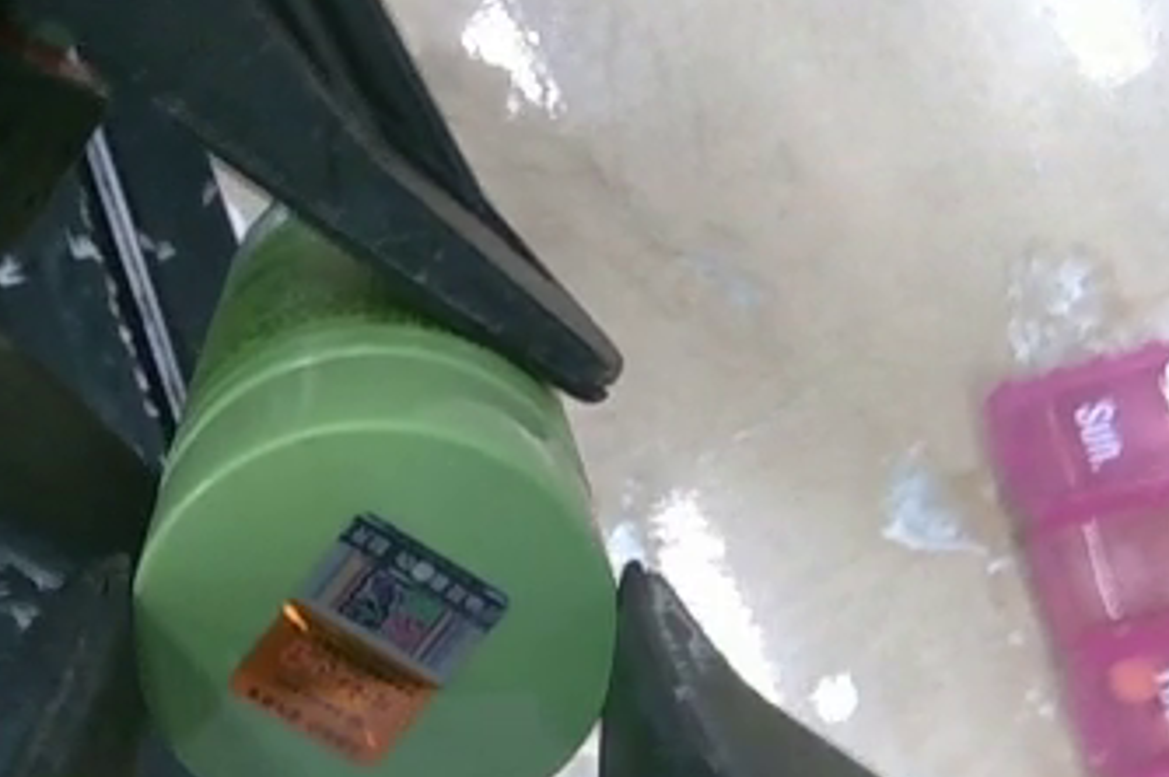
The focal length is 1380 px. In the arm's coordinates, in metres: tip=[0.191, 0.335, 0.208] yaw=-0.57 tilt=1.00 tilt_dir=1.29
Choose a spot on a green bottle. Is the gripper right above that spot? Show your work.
Green bottle: pixel (372, 586)
Spot straight below the gripper: (382, 596)
Error right in the picture ≈ 0.006 m
Error up in the picture ≈ 0.002 m
Picture right, in the arm's axes = (cos(yaw), sin(yaw)) = (cos(-0.57), sin(-0.57)) = (0.842, -0.540)
Picture up, in the arm's axes = (-sin(yaw), cos(yaw)) = (0.540, 0.842)
Move = error right · picture right + error up · picture up = 0.006 · (0.842, -0.540) + 0.002 · (0.540, 0.842) = (0.006, -0.002) m
Goal = tip + move = (0.191, 0.335) + (0.006, -0.002) = (0.197, 0.333) m
Length of the move = √(0.006² + (-0.002)²) = 0.006 m
Lined up (within 0.02 m)? 0.006 < 0.02, so yes
